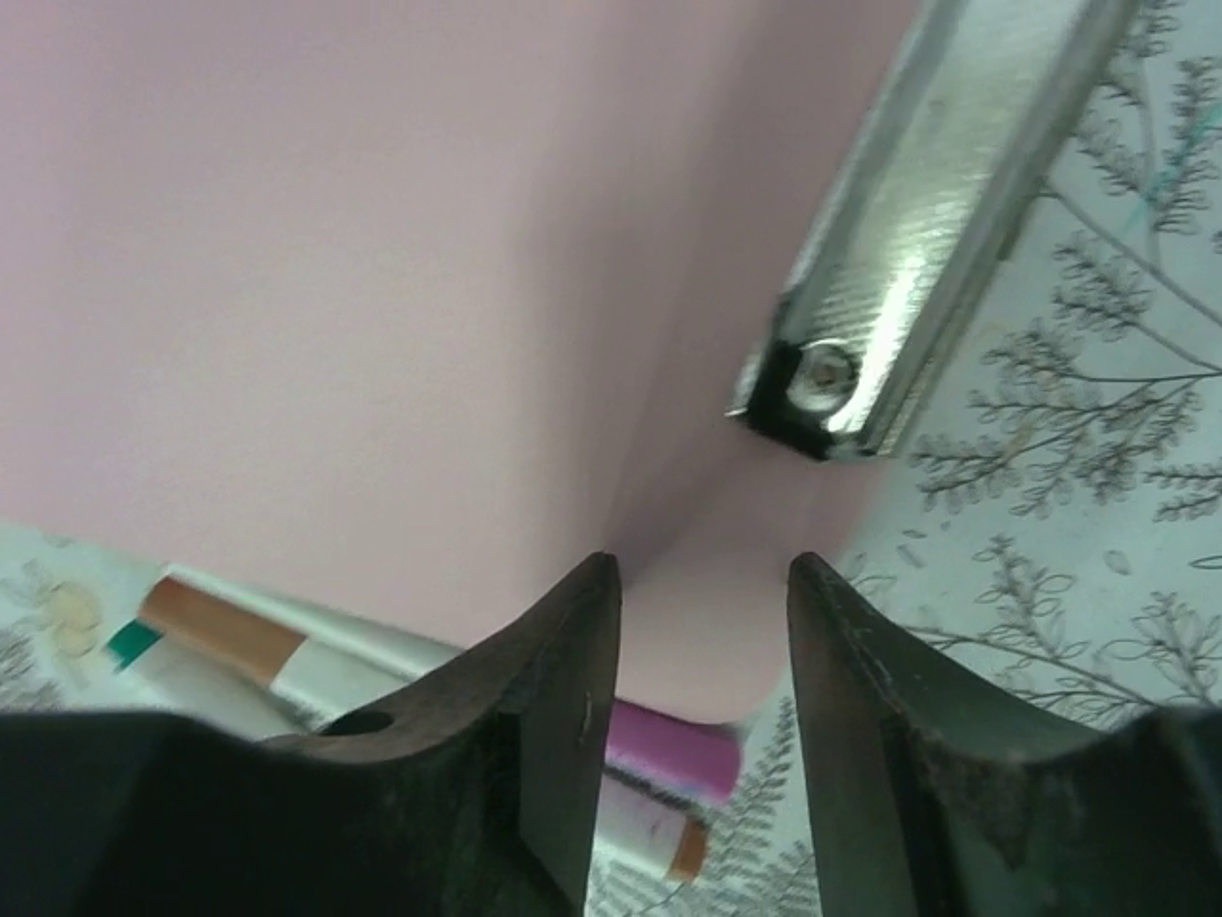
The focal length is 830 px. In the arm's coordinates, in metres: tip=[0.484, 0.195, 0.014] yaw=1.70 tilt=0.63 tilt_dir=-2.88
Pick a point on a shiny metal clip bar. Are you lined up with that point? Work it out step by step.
Shiny metal clip bar: pixel (902, 211)
Spot straight below the gripper: (704, 559)
Gap right in the image ≈ 0.032 m
Gap up in the image ≈ 0.062 m
Image right, in the arm's axes = (cos(yaw), sin(yaw)) = (cos(1.70), sin(1.70)) = (-0.129, 0.992)
Image up, in the arm's axes = (-sin(yaw), cos(yaw)) = (-0.992, -0.129)
Move = gap right * image right + gap up * image up = 0.032 * (-0.129, 0.992) + 0.062 * (-0.992, -0.129) = (-0.066, 0.024) m
Target = tip + move = (0.484, 0.195) + (-0.066, 0.024) = (0.418, 0.219) m
Distance to move = sqrt((-0.066)^2 + 0.024^2) = 0.070 m
Lined up (within 0.02 m)? 0.070 >= 0.02, so no
